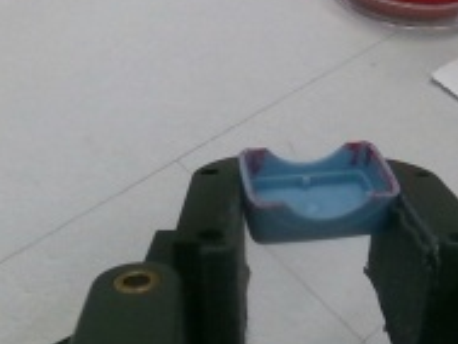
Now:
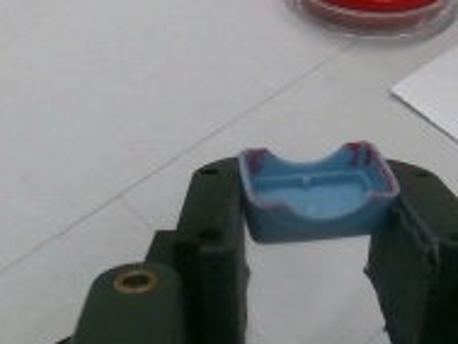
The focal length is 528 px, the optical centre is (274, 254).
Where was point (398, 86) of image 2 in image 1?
[438, 72]
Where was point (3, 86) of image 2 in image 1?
[65, 58]
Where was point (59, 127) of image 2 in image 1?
[118, 97]
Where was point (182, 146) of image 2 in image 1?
[235, 119]
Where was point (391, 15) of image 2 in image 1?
[433, 7]
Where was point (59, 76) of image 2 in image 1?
[117, 51]
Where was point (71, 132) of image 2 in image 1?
[130, 101]
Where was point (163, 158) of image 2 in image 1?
[217, 129]
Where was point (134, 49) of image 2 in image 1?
[188, 30]
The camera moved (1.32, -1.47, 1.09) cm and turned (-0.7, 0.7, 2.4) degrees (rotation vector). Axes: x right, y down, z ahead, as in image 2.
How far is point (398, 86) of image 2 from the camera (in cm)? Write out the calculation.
Match in image 1: (438, 72)
Lens distortion: small
Without the rotation = (438, 72) rotated by (0.7, -0.7, -2.4) degrees = (424, 59)
Disparity in y = 59 − 86 = -27 px
Pixels from centre = 59 − 254 = -195 px
Depth = (focal length × move down − pixels from centre × move ahead) ÷ disparity = (528 × (-1.47) − (-195) × 1.09) ÷ (-27) = (-776.16 − (-212.55)) ÷ (-27) = -563.61 ÷ (-27) = 20.9 cm
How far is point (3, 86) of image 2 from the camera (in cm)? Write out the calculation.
Match in image 1: (65, 58)
Lens distortion: small
Without the rotation = (65, 58) rotated by (0.7, -0.7, -2.4) degrees = (48, 59)
Disparity in x = 48 − 3 = 45 px
Pixels from centre = 48 − 274 = -226 px
Depth = (focal length × move right − pixels from centre × move ahead) ÷ disparity = (528 × 1.32 − (-226) × 1.09) ÷ 45 = (696.96 − (-246.34)) ÷ 45 = 943.3 ÷ 45 = 21.0 cm
